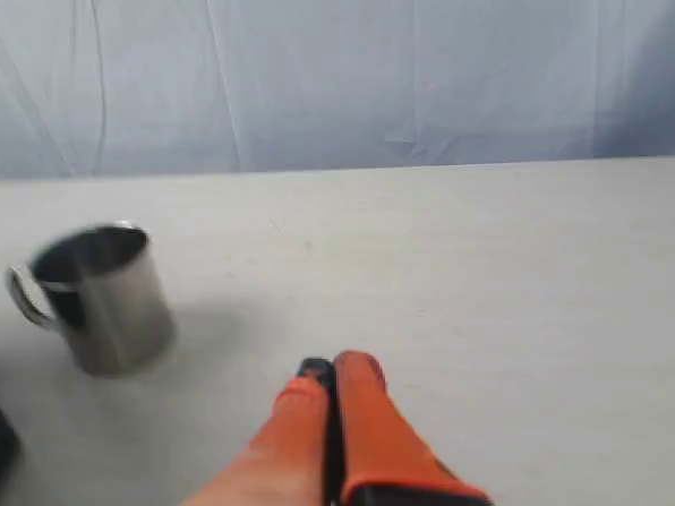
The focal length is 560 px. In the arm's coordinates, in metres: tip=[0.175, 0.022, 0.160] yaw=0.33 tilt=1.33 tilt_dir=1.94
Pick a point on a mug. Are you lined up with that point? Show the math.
Mug: at (100, 297)
Spot straight below the gripper: below the picture
Gap right in the picture ≈ -0.181 m
Gap up in the picture ≈ 0.219 m
Picture right, in the arm's axes = (cos(yaw), sin(yaw)) = (cos(0.33), sin(0.33)) = (0.946, 0.324)
Picture up, in the arm's axes = (-sin(yaw), cos(yaw)) = (-0.324, 0.946)
Move = gap right × picture right + gap up × picture up = -0.181 × (0.946, 0.324) + 0.219 × (-0.324, 0.946) = (-0.242, 0.149) m
Goal = tip + move = (0.175, 0.022) + (-0.242, 0.149) = (-0.067, 0.171) m
Distance to move = √((-0.242)² + 0.149²) = 0.284 m
Lined up (within 0.02 m)? 0.284 ≥ 0.02, so no
